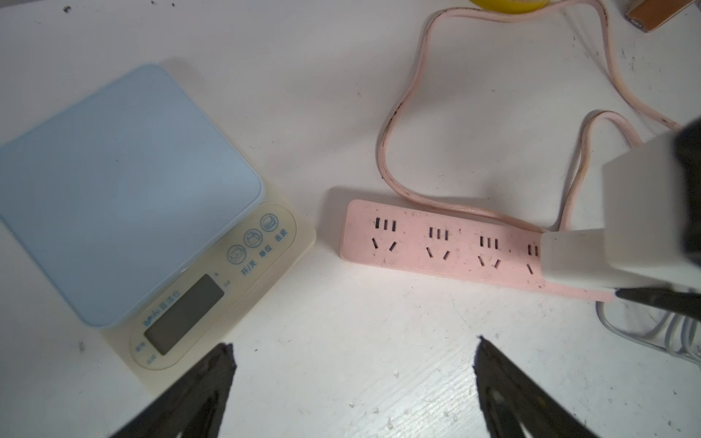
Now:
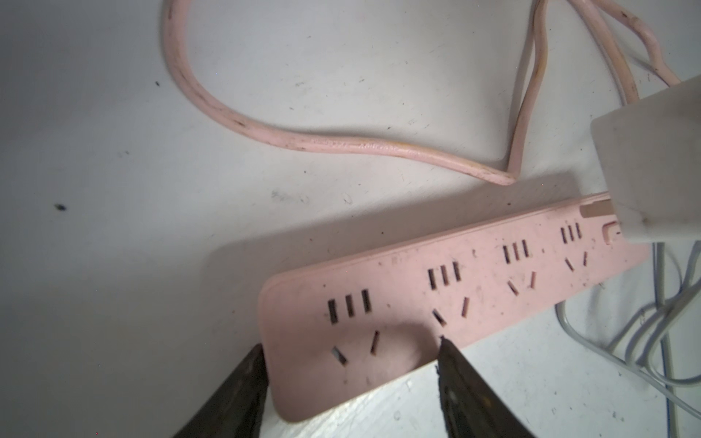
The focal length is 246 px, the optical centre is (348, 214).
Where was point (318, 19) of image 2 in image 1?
[451, 144]
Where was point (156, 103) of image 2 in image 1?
[383, 187]
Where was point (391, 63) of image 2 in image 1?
[489, 164]
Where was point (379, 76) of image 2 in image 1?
[483, 171]
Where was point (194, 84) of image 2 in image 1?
[398, 179]
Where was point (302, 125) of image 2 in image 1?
[444, 197]
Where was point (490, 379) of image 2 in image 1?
[558, 363]
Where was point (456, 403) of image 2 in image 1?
on the gripper
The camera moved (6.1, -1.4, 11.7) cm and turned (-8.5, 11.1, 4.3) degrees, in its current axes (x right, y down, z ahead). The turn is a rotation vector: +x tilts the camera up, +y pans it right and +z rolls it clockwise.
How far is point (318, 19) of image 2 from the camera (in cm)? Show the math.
In image 1: (451, 144)
Lens distortion: small, but non-square pixels can throw off triangulation
Estimated depth ≈ 12.2 cm
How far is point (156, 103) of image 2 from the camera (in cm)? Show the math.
In image 1: (383, 187)
Lens distortion: small, but non-square pixels can throw off triangulation
Estimated depth ≈ 9.7 cm
